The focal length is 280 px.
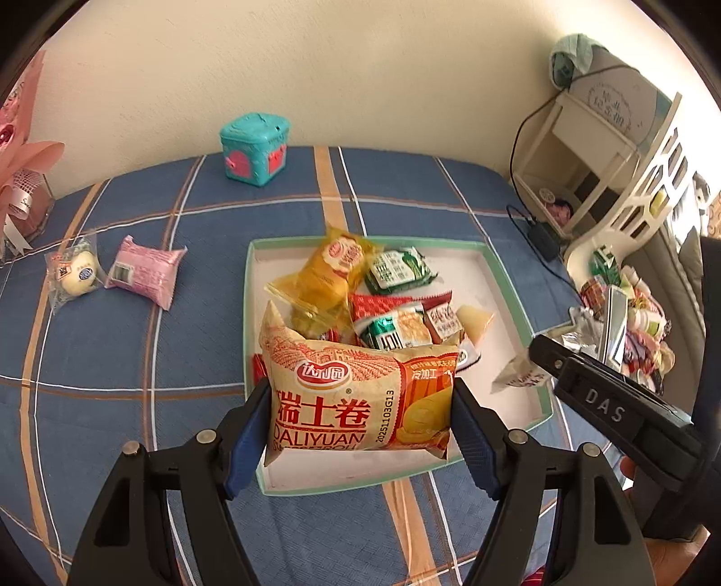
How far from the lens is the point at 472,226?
390 millimetres

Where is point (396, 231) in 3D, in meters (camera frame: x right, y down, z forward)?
(0.047, -0.099, 0.339)

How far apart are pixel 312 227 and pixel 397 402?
267mm

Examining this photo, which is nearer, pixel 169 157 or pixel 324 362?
pixel 324 362

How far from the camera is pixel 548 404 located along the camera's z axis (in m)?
0.237

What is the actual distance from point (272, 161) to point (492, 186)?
1.408 feet

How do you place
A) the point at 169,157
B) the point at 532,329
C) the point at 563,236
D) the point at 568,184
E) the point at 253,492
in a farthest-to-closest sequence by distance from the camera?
the point at 568,184
the point at 563,236
the point at 169,157
the point at 532,329
the point at 253,492

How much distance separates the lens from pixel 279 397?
3.43 inches

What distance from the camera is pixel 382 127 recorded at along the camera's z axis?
0.434m

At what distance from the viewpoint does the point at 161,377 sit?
0.664 ft

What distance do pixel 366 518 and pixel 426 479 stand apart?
0.063m

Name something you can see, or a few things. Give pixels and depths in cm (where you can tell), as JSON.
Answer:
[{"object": "blue plaid cloth", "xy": [112, 352]}, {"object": "pink packet", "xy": [144, 270], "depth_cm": 21.4}, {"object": "yellow bag", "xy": [328, 275], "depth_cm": 20.7}, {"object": "green-rimmed tray", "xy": [517, 310], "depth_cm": 29.2}, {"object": "clear-wrapped bun", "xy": [75, 275]}, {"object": "teal box", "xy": [254, 149], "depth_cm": 28.6}]

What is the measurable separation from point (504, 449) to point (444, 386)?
1.38 inches

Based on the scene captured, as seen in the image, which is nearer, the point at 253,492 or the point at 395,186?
the point at 253,492

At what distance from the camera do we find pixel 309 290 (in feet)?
0.681

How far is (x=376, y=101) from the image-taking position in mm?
388

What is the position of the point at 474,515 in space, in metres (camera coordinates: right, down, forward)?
(0.110, 0.197, 0.194)

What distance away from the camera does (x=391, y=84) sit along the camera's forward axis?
1.187 feet
